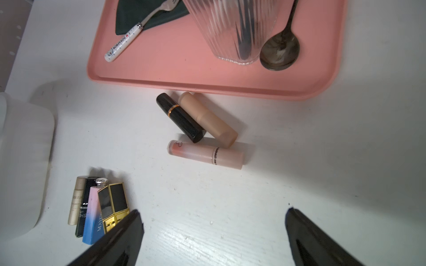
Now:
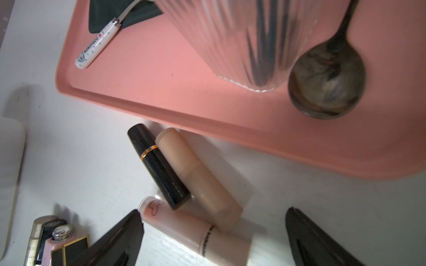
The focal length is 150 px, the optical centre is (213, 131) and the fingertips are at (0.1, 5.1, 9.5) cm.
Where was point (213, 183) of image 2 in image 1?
[218, 120]
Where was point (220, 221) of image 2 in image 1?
[223, 140]
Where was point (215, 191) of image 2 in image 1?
[220, 123]
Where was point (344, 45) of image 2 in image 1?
[288, 33]
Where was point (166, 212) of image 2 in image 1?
[188, 144]
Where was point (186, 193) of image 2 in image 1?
[201, 130]
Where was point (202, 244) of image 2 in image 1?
[213, 155]
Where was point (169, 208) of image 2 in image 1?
[190, 142]
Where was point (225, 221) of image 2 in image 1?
[227, 139]
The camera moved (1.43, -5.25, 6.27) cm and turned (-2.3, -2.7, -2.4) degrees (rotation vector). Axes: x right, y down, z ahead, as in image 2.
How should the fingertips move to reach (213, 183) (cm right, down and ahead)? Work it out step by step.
In image 1: (218, 120)
Lens distortion: small
Without the rotation = (218, 120) rotated by (2.3, 2.7, 2.4) degrees = (226, 114)
Parallax in y = 114 − 183 = -69 px
Pixels from centre = 114 − 131 = -17 px
Depth = (focal length × move down − pixels from centre × move ahead) ÷ parallax = (150 × (-5.25) − (-17) × 6.27) ÷ (-69) = (-787.5 − (-106.59)) ÷ (-69) = -680.91 ÷ (-69) = 9.9 cm
Right of the camera ≈ 0.0 cm
Down from the camera ≈ 3.2 cm
Offset = (right, down, depth) − fingertips = (0.0, 3.2, 9.9) − (0.1, 5.1, 9.5) = (-0.1, -1.9, 0.4) cm
Between the fingers? maybe
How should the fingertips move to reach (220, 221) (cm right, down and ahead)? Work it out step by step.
In image 1: (223, 140)
Lens distortion: small
Without the rotation = (223, 140) rotated by (2.3, 2.7, 2.4) degrees = (230, 135)
Parallax in y = 135 − 221 = -86 px
Pixels from centre = 135 − 131 = 4 px
Depth = (focal length × move down − pixels from centre × move ahead) ÷ parallax = (150 × (-5.25) − 4 × 6.27) ÷ (-86) = (-787.5 − 25.08) ÷ (-86) = -812.58 ÷ (-86) = 9.4 cm
Right of the camera ≈ 0.4 cm
Down from the camera ≈ 5.3 cm
Offset = (right, down, depth) − fingertips = (0.4, 5.3, 9.4) − (0.1, 5.1, 9.5) = (0.3, 0.2, -0.1) cm
Between the fingers? yes
